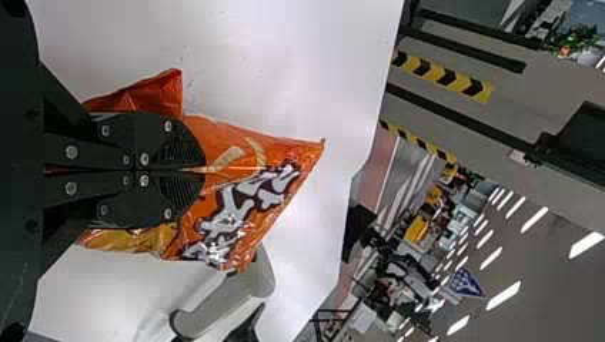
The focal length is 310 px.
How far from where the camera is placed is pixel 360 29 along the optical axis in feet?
1.39

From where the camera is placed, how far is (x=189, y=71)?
25.6 centimetres

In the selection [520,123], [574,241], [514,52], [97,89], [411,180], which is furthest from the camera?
[411,180]

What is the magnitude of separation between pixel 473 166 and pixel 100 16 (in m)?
2.70

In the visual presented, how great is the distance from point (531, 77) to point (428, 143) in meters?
0.83

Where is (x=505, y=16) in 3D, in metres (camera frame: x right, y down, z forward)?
(3.699, -2.798, 5.578)

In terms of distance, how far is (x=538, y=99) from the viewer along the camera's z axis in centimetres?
208.1

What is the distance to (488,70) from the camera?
2.27 metres

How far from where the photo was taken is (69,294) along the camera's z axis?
0.32m

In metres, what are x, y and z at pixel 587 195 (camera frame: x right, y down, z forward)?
(1.877, 0.175, 2.024)

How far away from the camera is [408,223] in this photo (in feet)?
32.14

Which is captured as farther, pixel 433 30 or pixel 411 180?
pixel 411 180

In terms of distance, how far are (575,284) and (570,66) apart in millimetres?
3224

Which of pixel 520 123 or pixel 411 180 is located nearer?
pixel 520 123

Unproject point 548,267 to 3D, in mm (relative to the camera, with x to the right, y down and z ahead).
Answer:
(3739, 1489, 4658)

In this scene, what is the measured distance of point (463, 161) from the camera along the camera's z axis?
248.6 cm

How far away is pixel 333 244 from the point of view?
0.98 m

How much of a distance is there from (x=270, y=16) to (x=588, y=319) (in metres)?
4.90

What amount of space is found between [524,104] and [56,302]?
2.52m

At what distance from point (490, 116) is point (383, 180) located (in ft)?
7.94

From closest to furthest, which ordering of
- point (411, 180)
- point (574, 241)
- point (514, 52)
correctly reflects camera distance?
point (514, 52)
point (574, 241)
point (411, 180)

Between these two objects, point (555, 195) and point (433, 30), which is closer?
point (555, 195)

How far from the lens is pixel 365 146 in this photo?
2.304 feet
